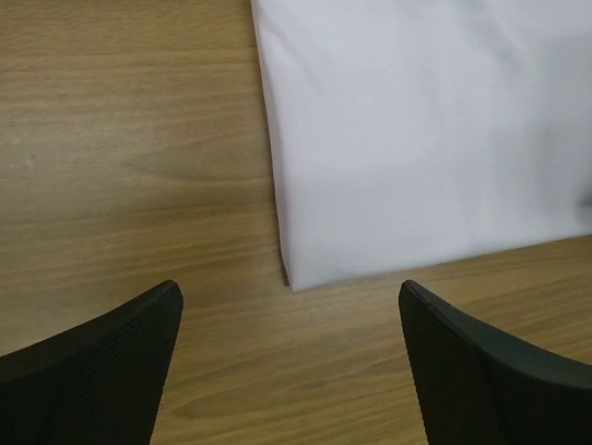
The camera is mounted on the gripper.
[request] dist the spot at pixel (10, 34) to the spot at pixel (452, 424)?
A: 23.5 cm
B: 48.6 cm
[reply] A
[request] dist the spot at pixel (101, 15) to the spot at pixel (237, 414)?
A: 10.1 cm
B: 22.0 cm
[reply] B
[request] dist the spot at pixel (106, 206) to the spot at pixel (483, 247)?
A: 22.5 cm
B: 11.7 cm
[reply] A
